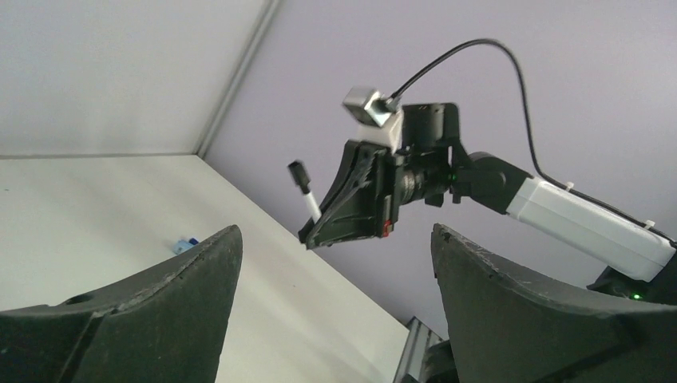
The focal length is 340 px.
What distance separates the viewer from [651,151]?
0.660 meters

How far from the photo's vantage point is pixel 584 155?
69.5 cm

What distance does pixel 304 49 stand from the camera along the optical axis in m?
0.848

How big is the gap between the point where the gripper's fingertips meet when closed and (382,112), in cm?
24.3

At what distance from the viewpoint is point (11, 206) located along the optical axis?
472mm

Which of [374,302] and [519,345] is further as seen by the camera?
[374,302]

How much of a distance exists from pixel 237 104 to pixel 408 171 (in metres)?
0.666

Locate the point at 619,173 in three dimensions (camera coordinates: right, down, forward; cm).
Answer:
(56.0, -3.8, 68.0)

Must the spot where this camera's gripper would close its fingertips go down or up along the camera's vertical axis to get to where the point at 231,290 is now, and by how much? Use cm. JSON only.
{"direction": "down", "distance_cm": 2.1}

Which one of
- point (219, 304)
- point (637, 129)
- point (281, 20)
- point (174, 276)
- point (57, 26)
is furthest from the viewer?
point (281, 20)

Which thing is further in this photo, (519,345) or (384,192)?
(384,192)

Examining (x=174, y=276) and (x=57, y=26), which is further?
(x=57, y=26)

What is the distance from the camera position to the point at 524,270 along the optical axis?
95mm

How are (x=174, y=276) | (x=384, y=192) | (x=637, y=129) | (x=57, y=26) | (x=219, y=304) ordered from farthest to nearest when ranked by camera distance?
(x=637, y=129), (x=57, y=26), (x=384, y=192), (x=219, y=304), (x=174, y=276)

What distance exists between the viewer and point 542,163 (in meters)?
0.720

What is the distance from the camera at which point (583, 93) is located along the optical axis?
26.90 inches

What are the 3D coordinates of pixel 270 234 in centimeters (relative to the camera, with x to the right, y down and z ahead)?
(-16.1, 9.8, 79.1)

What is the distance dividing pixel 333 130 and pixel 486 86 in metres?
0.360

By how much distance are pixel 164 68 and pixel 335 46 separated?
384 millimetres

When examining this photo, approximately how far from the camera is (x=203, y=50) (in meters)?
0.774

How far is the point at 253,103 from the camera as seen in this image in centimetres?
91.0

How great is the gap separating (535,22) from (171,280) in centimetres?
83.4

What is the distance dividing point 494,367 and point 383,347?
2.086 ft

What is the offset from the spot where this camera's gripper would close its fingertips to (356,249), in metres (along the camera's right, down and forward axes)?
(0.042, 0.125, 0.717)

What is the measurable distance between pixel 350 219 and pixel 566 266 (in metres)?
0.597

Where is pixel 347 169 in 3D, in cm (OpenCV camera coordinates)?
(0.8, -2.6, 37.9)

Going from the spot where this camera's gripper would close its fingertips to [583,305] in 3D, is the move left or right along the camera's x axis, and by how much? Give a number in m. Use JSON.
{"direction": "right", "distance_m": 0.048}
